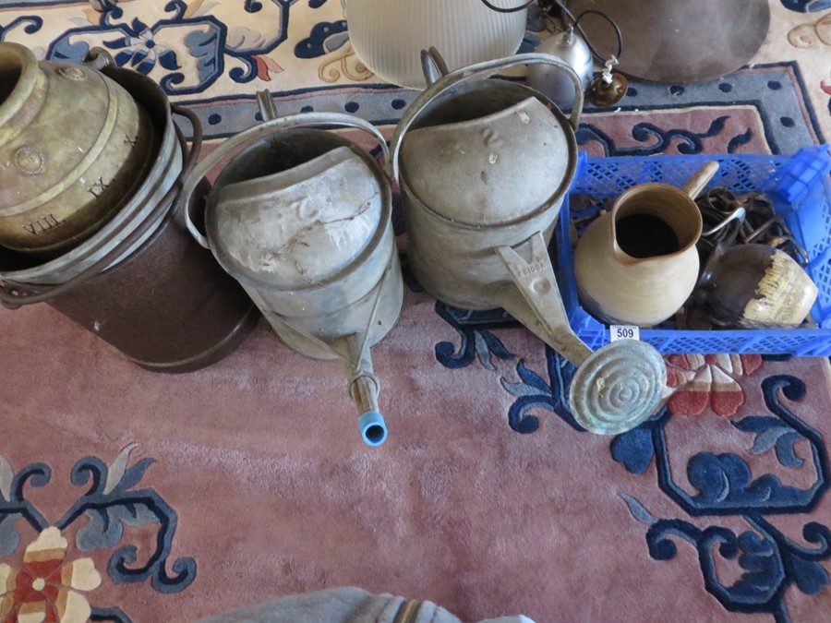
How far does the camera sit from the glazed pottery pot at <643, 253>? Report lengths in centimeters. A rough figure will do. 118
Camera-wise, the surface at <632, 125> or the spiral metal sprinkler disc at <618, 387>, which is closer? spiral metal sprinkler disc at <618, 387>
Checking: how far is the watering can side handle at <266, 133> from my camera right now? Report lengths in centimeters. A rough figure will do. 98
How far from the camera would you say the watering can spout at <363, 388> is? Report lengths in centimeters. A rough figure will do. 102
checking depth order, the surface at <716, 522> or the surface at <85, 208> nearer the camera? surface at <85, 208>
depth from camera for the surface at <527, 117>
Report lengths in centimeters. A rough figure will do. 104
